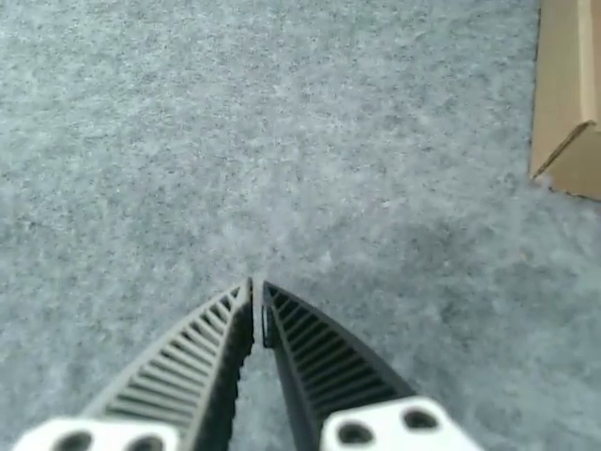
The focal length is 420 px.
Looking at this photo, what's the depth of the cardboard box @ (567, 113)? ~16.0 cm
Looking at this photo, what's the depth of the point at (353, 24)? ~22.5 cm
Looking at this photo, what's the depth of the point at (284, 272)? ~16.4 cm
Looking at this photo, what's the depth of the point at (214, 328)? ~10.4 cm
Looking at this photo, what's the depth of the point at (319, 157)? ~18.8 cm
Looking at this photo, what's the depth of the point at (84, 140)? ~19.3 cm
What's the distance from my viewpoint to the point at (550, 88)? ~18.4 cm
